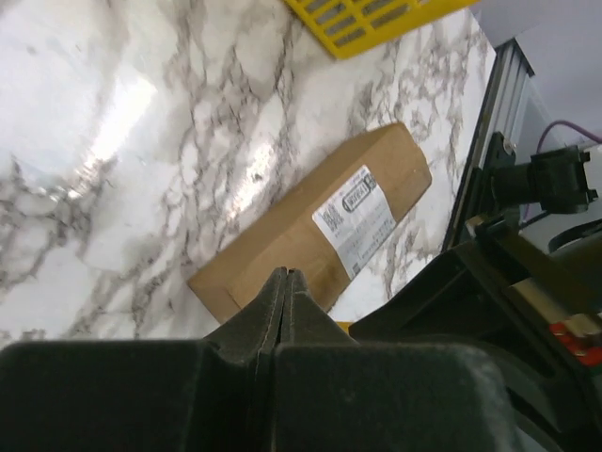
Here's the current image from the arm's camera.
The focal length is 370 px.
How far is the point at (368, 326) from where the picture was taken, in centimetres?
21.3 centimetres.

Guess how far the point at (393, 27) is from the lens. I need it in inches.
13.0 inches.

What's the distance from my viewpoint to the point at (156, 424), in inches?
1.2 inches.

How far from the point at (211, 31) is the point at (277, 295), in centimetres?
29.0 centimetres.

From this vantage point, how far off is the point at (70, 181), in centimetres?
24.5 centimetres.

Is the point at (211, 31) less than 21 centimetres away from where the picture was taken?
No.

